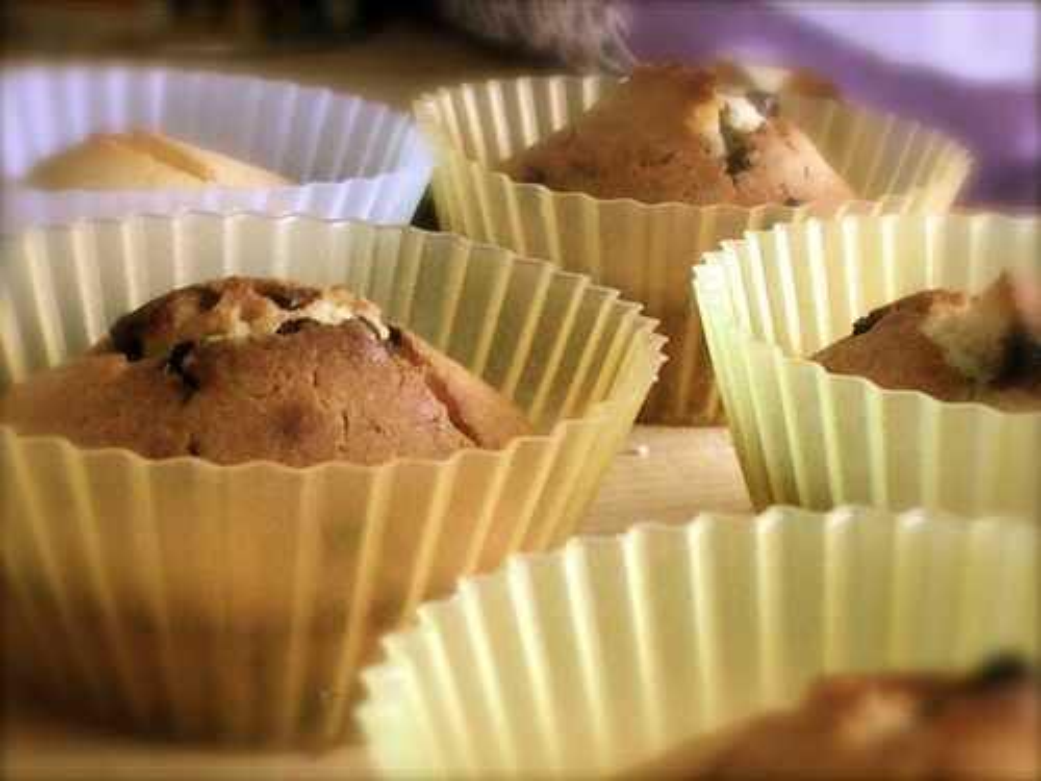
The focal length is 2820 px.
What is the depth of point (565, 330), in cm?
32.8
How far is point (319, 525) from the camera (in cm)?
27.3
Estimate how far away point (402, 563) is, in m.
0.279
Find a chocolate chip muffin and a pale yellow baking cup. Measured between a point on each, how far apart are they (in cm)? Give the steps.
Chocolate chip muffin: at (683, 144), depth ≈ 36.6 cm
Pale yellow baking cup: at (661, 228), depth ≈ 35.2 cm
Difference across the image ≈ 1.2 cm
Depth difference = 36.6 − 35.2 = 1.4 cm
Total distance = √(difference across the image² + depth difference²) = √(1.2² + 1.4²) = 1.8 cm
